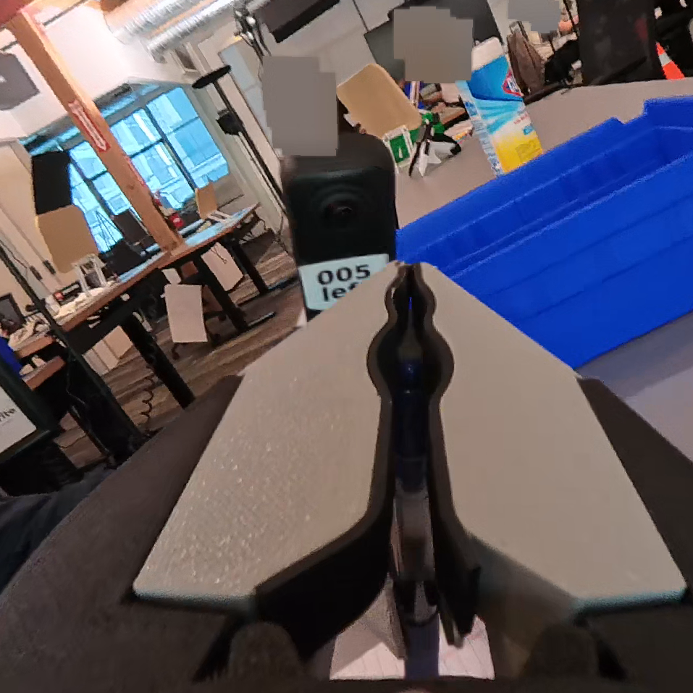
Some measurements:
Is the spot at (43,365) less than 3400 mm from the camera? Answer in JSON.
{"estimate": true}
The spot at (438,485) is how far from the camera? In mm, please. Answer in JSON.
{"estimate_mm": 76}
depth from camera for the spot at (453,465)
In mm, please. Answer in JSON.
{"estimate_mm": 79}
